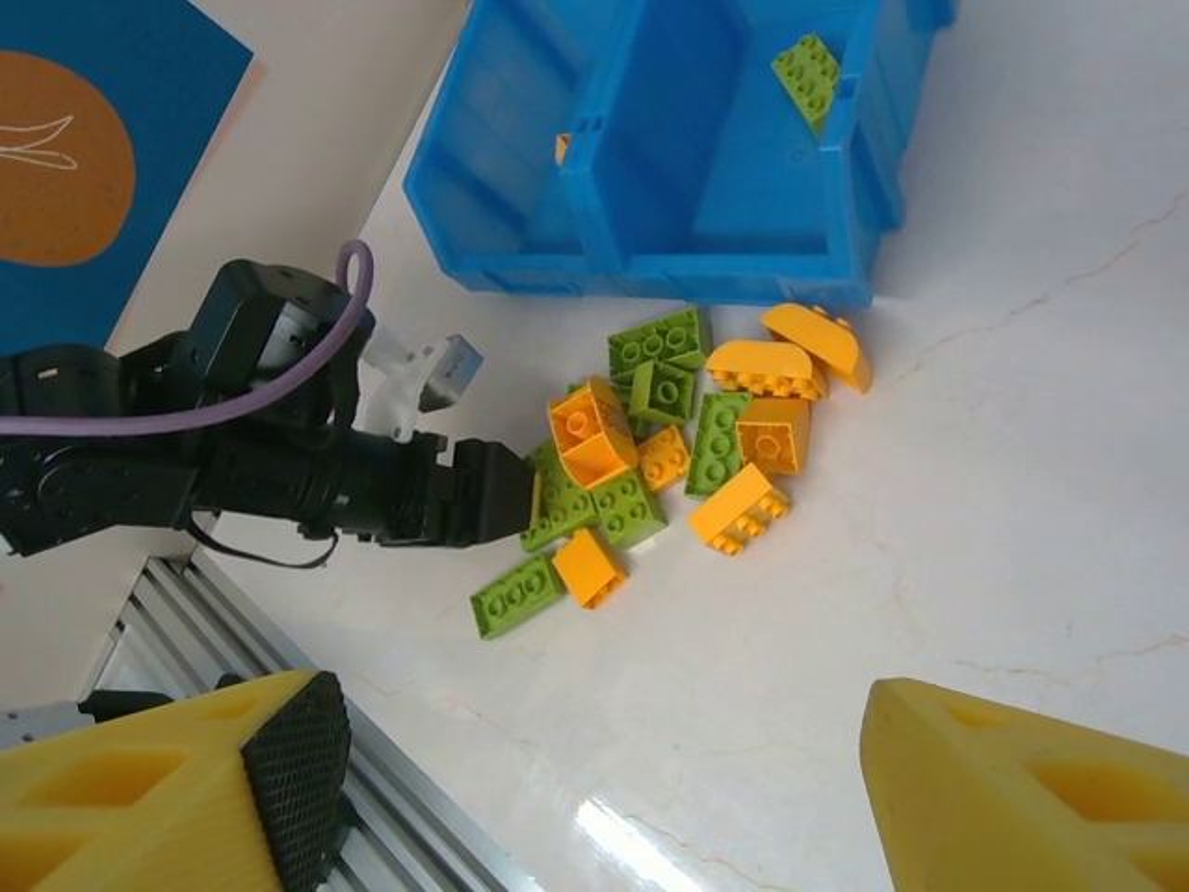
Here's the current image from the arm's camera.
Claim one: the orange lego near (736, 515) sits left of the lime green brick near (522, 593). Claim two: the orange lego near (736, 515) sits right of the lime green brick near (522, 593). Which claim is false, the second claim or the first claim?
the first claim
Turn this picture upside down. Is the lime green brick near (522, 593) then on the right or left of the orange lego near (736, 515)?
right
